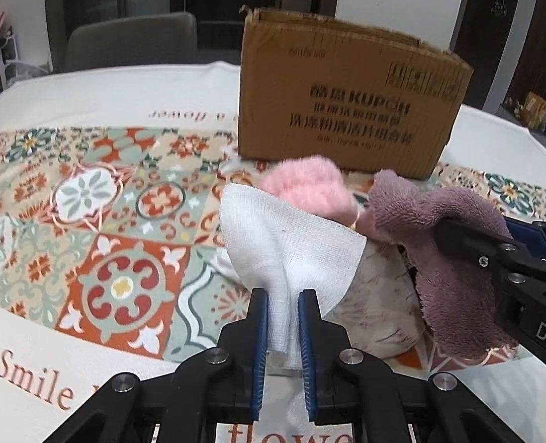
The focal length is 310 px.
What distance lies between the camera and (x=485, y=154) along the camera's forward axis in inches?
16.73

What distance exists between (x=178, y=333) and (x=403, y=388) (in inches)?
6.36

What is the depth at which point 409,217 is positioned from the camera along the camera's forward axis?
146 millimetres

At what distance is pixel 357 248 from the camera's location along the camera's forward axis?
0.14 metres

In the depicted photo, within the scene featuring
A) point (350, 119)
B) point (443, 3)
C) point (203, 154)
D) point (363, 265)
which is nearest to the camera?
point (363, 265)

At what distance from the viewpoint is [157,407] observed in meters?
0.06

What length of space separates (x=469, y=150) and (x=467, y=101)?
2948mm

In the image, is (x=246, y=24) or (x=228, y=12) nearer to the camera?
(x=246, y=24)

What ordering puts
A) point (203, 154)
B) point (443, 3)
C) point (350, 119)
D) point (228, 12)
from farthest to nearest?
point (228, 12)
point (443, 3)
point (203, 154)
point (350, 119)

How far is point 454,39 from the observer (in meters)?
2.65

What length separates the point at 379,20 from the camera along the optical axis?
111.6cm

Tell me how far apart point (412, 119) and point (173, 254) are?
0.26m

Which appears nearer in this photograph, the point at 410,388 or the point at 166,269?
the point at 410,388

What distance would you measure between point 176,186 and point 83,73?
553mm

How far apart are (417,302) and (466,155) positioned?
341mm

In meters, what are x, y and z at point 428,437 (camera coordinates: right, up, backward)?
(0.037, -0.052, -0.053)

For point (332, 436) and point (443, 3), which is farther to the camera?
point (443, 3)

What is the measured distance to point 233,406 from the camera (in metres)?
0.07

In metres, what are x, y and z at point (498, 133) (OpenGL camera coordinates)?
(0.491, 0.194, -0.516)

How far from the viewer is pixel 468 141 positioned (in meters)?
0.45

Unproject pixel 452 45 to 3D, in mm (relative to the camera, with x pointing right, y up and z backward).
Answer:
(2079, 2065, -2690)

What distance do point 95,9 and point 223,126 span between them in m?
1.61

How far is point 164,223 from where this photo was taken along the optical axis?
0.847ft
